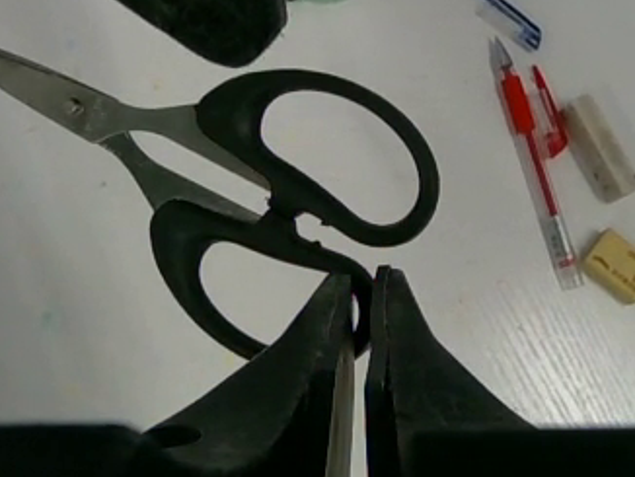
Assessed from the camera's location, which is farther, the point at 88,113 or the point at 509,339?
the point at 509,339

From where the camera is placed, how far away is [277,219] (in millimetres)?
154

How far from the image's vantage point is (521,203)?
1.230ft

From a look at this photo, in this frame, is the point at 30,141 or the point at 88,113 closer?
the point at 88,113

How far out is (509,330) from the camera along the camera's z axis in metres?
0.36

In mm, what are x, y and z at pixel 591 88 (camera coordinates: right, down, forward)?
(143, -78, 387)

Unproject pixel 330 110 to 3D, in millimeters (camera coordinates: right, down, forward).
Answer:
(7, -65, 385)

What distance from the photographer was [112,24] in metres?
0.39

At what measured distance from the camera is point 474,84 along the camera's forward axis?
38.8 cm

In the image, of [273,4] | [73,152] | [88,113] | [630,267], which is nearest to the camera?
[273,4]

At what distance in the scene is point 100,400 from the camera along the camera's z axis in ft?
1.17

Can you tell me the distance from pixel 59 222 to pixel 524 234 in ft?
0.73

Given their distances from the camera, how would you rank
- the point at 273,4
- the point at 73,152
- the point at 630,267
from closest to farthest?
the point at 273,4, the point at 630,267, the point at 73,152

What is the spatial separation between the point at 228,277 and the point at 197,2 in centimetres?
27.3

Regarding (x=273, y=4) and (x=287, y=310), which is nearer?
(x=273, y=4)

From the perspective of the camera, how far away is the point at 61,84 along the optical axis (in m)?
0.17

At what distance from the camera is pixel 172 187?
0.16m

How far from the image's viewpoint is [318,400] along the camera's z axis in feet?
0.29

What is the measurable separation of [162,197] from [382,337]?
0.07 meters

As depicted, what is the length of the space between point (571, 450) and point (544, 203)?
35.8 cm

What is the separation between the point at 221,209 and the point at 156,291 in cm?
21.7

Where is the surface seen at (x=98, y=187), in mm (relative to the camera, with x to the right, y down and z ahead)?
(-104, -25, 377)

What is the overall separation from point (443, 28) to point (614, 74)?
9.4cm
